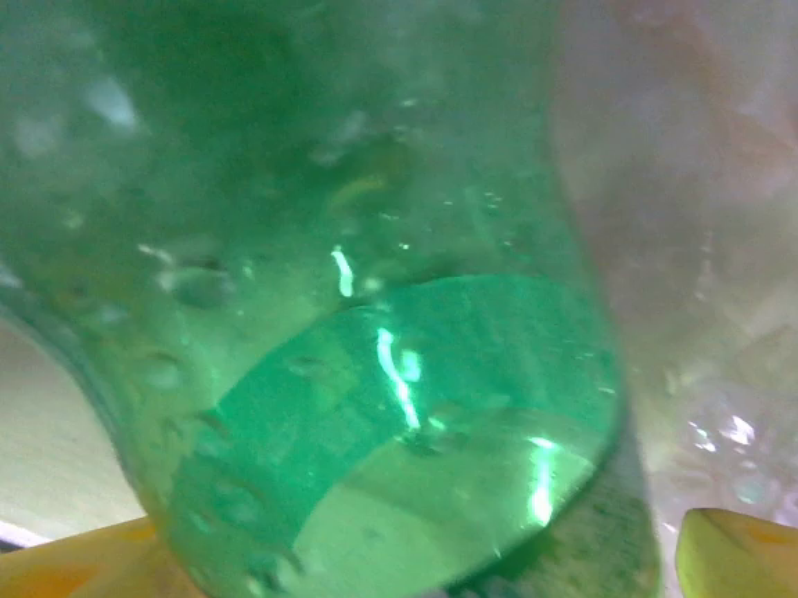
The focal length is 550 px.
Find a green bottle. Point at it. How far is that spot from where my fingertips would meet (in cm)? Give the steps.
Where the fingertips would meet: at (449, 501), depth ≈ 9.5 cm
Green bottle: at (291, 245), depth ≈ 8.7 cm
Ahead = object depth − fingertip depth = 8.7 − 9.5 = -0.8 cm
Right of the fingertips ≈ -2.5 cm
Down from the fingertips ≈ -4.4 cm
Distance = √(ahead² + right² + down²) = √((-0.8)² + (-2.5)² + (-4.4)²) = 5.1 cm
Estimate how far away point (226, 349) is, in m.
0.084
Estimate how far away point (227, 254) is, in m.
0.085
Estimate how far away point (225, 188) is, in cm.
8.4
